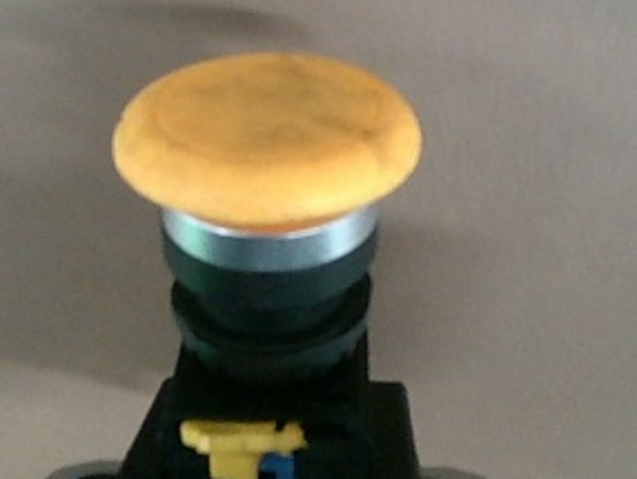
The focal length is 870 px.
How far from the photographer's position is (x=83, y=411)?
0.19m

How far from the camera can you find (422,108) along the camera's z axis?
148 millimetres

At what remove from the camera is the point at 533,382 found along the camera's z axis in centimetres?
17.7

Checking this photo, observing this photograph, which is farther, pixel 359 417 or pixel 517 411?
pixel 517 411

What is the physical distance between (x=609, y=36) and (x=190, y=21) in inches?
2.76

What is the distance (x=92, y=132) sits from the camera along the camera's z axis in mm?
155

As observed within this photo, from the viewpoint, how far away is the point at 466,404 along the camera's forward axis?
0.594ft

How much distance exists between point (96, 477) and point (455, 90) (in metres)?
0.08

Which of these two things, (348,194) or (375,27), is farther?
(375,27)

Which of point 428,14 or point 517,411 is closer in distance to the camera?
point 428,14

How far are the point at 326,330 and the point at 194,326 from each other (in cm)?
1.7

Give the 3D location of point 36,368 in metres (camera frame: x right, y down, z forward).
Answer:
(-0.058, 0.026, 0.183)

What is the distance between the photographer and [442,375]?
178 mm

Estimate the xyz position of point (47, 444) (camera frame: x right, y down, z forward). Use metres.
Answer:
(-0.058, 0.044, 0.194)

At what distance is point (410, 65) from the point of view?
14.5 cm

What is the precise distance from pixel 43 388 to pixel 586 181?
0.12 meters

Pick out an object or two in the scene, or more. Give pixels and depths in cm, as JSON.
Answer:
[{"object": "button", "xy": [266, 179], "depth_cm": 9.6}]

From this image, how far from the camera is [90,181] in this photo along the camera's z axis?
160mm
